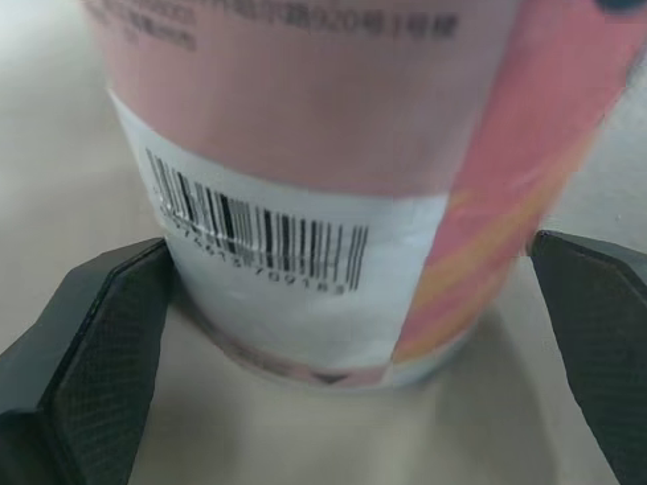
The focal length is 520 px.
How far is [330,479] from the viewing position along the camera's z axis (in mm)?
82

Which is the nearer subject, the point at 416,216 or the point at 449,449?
the point at 416,216

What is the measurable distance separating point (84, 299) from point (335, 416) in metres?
0.045

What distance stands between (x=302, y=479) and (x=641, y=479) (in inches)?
1.85

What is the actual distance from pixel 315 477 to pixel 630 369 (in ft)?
0.159

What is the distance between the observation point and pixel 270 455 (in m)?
0.084

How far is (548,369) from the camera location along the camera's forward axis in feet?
0.314

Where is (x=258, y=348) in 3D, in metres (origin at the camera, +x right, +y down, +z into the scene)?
(-0.010, 0.016, 0.079)

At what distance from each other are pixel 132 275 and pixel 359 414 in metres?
0.044

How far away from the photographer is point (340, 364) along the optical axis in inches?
3.14

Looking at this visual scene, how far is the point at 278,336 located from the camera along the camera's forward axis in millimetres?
74

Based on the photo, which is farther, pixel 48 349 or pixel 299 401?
pixel 299 401

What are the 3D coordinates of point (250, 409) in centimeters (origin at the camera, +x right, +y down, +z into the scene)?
(-1.2, 2.8, 8.7)

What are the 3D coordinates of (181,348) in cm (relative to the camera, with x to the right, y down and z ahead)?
(-2.5, 1.9, 9.3)

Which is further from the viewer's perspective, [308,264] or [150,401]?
[150,401]

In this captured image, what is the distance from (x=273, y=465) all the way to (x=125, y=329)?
0.106 feet

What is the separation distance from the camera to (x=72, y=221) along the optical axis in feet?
0.337

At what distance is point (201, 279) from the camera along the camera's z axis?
68 mm

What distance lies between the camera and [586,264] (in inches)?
3.14

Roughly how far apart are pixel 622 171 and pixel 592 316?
0.211 ft

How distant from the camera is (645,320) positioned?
0.067 m
